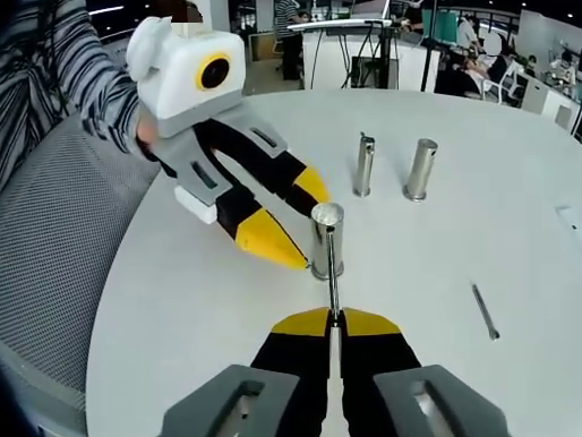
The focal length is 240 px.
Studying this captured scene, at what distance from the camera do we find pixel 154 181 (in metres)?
0.298

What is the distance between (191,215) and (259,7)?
17.084 ft

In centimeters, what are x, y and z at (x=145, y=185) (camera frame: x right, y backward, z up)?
(-21.6, -30.4, 4.4)

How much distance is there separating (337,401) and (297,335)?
80 millimetres

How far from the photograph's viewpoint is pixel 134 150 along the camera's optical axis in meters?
0.169

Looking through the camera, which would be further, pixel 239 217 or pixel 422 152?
pixel 422 152

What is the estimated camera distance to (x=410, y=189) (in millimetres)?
223

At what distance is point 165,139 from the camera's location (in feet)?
0.477

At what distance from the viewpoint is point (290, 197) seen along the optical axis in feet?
0.569

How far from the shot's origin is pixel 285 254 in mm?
142

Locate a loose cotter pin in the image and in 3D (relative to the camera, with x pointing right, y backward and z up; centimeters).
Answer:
(486,313), at (14.9, -13.1, -7.9)

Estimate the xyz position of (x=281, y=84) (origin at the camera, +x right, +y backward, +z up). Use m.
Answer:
(-0.186, -3.056, 1.905)

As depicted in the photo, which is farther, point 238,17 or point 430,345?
point 238,17

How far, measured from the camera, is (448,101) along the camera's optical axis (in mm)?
442

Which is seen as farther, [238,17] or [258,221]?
[238,17]

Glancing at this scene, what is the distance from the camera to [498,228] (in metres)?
0.183

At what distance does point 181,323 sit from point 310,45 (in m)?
2.092

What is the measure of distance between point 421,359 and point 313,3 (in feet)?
16.179
